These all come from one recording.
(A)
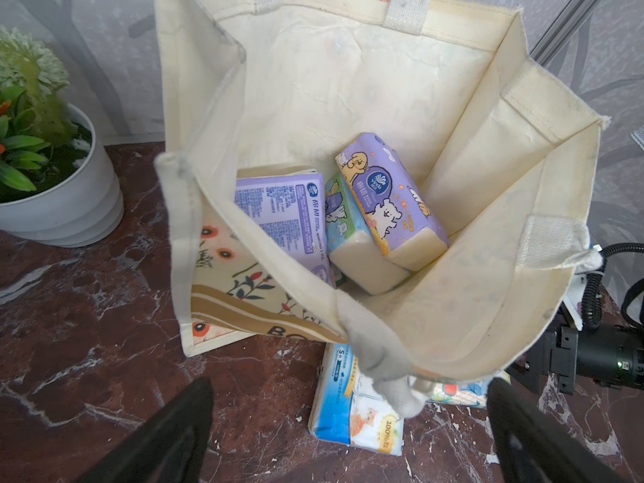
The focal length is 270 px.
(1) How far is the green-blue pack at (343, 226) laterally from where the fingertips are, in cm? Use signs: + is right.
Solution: -0.9
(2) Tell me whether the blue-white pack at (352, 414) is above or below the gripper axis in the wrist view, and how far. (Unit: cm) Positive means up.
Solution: -17.7
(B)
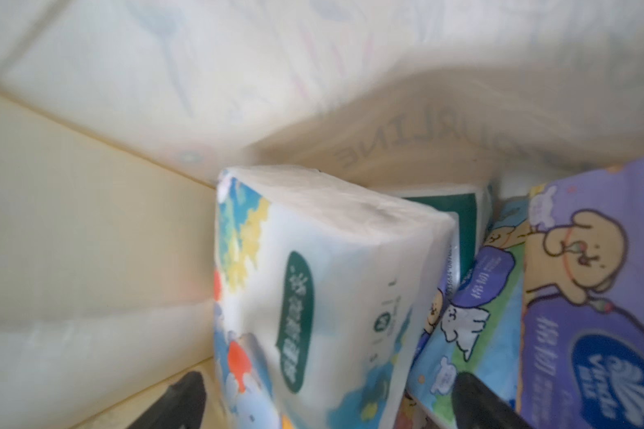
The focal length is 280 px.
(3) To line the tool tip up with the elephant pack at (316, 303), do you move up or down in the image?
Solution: up
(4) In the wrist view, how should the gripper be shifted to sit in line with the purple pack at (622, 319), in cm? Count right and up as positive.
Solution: [+8.5, +3.0]
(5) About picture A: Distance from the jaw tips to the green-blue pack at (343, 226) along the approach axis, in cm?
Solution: 20.5
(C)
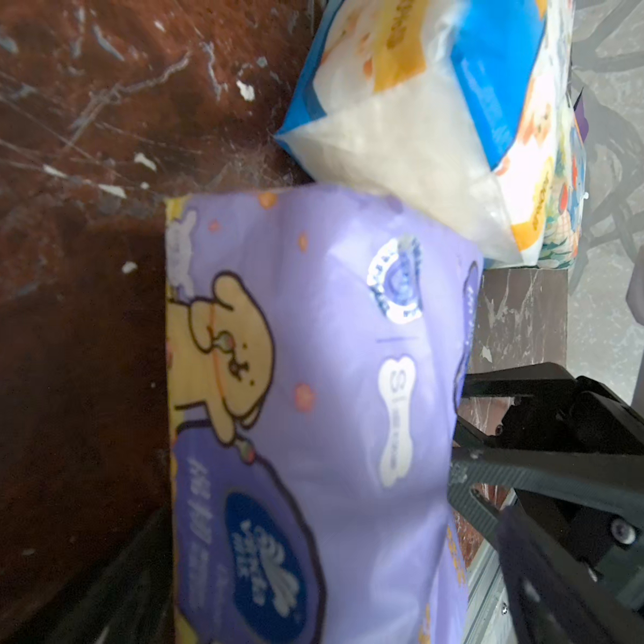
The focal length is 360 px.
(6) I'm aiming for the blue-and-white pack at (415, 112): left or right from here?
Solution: right
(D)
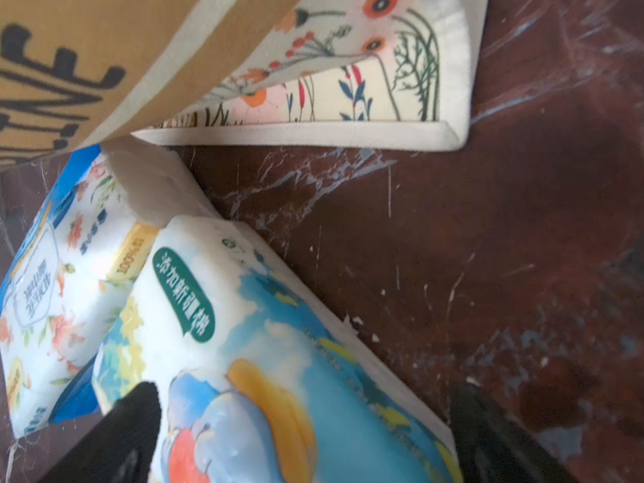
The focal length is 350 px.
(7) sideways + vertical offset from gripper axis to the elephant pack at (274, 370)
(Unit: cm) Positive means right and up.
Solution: [-0.9, +0.2]
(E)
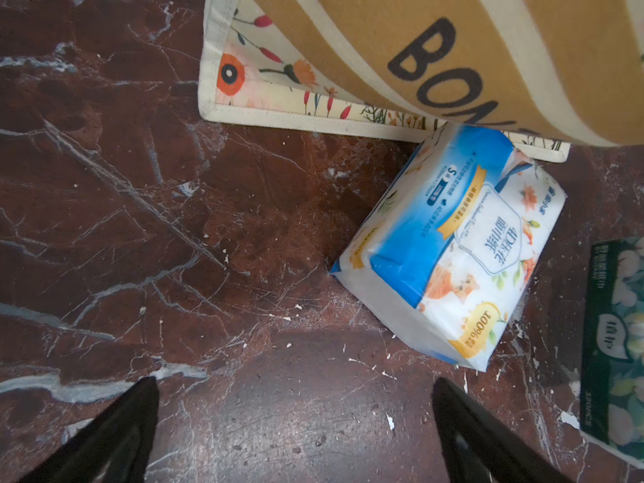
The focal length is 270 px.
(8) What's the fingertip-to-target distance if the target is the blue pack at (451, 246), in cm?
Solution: 11.2
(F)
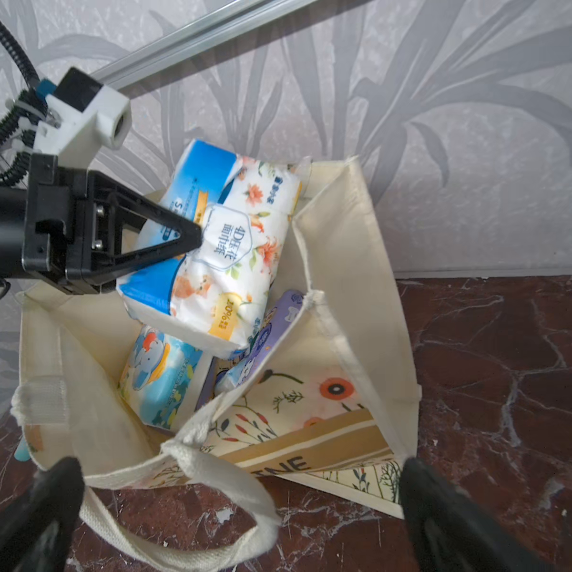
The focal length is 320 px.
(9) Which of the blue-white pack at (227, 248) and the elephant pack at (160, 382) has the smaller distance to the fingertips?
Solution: blue-white pack
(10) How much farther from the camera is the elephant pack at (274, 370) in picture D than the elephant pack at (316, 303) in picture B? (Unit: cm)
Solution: 2.1
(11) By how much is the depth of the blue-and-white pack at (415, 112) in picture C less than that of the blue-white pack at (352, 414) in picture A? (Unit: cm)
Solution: 17.2
